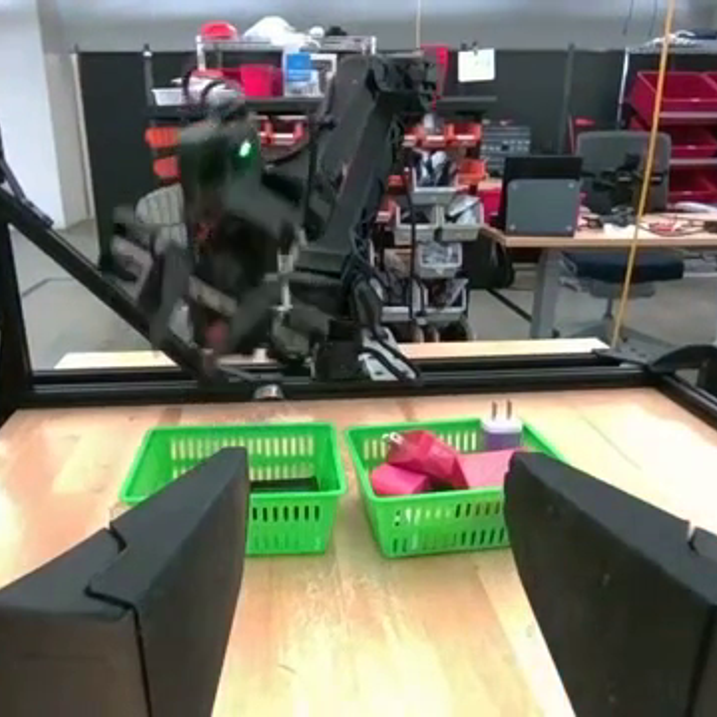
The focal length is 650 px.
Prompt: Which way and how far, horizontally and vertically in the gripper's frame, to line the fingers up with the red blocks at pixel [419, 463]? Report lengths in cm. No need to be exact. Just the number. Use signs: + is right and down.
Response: 7, 18

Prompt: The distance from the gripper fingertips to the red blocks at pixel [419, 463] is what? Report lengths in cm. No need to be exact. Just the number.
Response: 38

